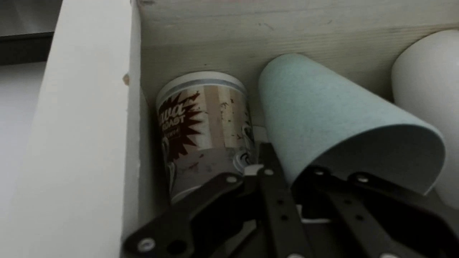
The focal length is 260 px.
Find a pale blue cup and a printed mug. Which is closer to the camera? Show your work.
Pale blue cup: pixel (322, 107), depth: about 13.8 cm
Printed mug: pixel (201, 114), depth: about 20.9 cm
Comparison: 13.8 < 20.9
Closer: pale blue cup
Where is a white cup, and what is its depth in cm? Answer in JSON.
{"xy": [426, 79], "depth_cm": 21.8}
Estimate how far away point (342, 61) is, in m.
0.251
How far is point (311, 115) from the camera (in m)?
0.139
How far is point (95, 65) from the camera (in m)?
0.129
